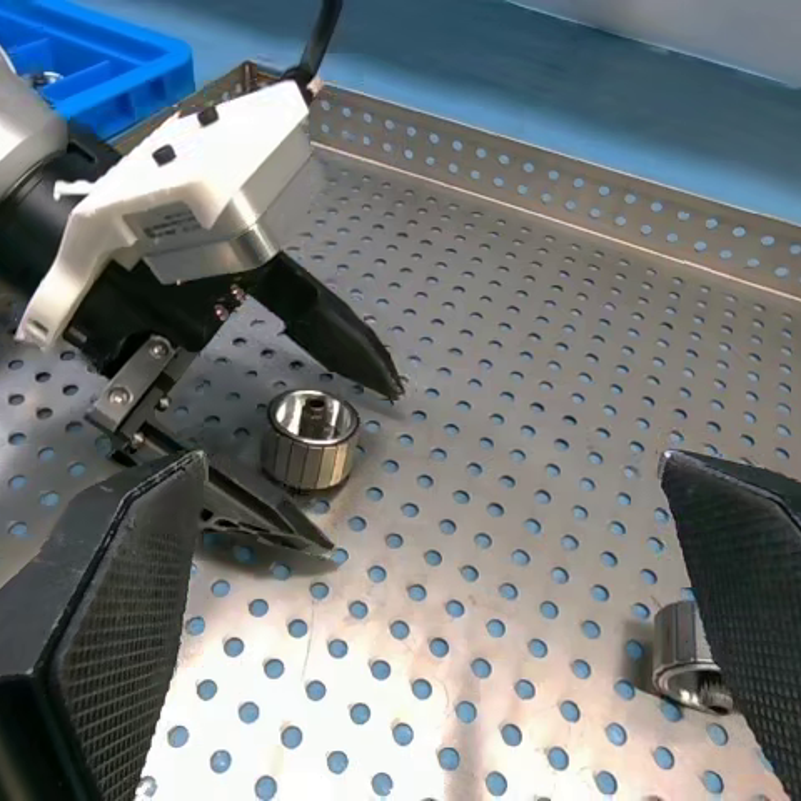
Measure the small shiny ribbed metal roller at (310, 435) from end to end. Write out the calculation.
True size ≈ 3.7 cm
Opposite edges: (302, 491), (318, 391)
Apparent size = √((318 − 302)² + (491 − 391)²) = 101 px
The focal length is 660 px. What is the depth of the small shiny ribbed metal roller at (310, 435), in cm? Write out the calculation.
Distance = focal length × true size ÷ apparent size = 660 × 3.7 ÷ 101 = 24.2 cm
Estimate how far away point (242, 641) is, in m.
0.207
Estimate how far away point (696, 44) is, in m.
0.556
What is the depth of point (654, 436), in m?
0.281
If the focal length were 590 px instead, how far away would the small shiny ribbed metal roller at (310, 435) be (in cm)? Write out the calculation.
Distance = focal length × true size ÷ apparent size = 590 × 3.7 ÷ 101 = 21.6 cm
